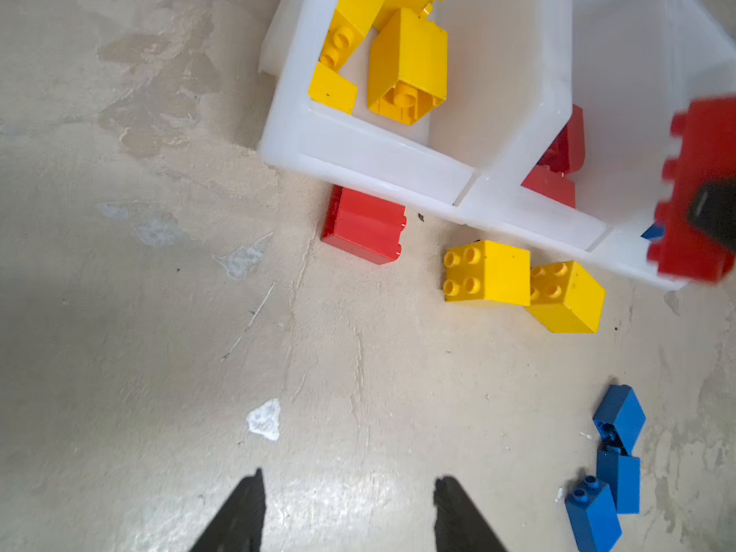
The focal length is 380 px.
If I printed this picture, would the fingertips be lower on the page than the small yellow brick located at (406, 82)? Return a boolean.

True.

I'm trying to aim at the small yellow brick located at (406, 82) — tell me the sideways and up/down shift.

Just 25 mm right and 87 mm up.

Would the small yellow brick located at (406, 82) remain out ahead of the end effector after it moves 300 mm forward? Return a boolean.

false

